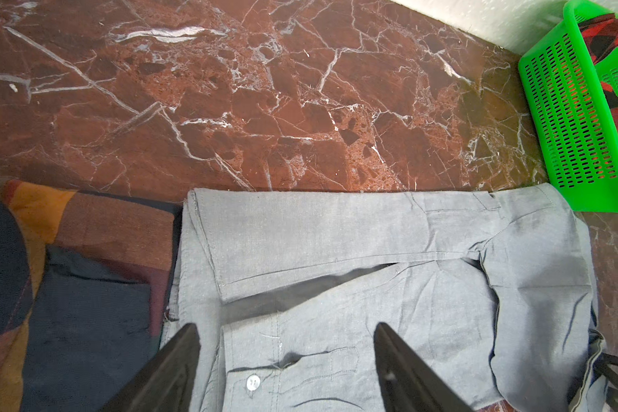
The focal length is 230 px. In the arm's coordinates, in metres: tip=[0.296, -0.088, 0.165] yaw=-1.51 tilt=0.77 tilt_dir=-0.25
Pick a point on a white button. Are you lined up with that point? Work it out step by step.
White button: at (252, 381)
Where the gripper would land if lowered straight down: (241, 298)
Offset right in the picture ~ 0.011 m
Offset up in the picture ~ -0.063 m
Picture right, in the arm's axes = (cos(yaw), sin(yaw)) = (cos(-1.51), sin(-1.51)) = (0.061, -0.998)
Picture up, in the arm's axes = (-sin(yaw), cos(yaw)) = (0.998, 0.061)
Move = offset right * picture right + offset up * picture up = 0.011 * (0.061, -0.998) + (-0.063) * (0.998, 0.061) = (-0.062, -0.015) m
Goal = tip + move = (0.296, -0.088) + (-0.062, -0.015) = (0.234, -0.103) m
Length of the move = sqrt((-0.062)**2 + (-0.015)**2) = 0.064 m
Lined up (within 0.02 m)? 0.064 >= 0.02, so no
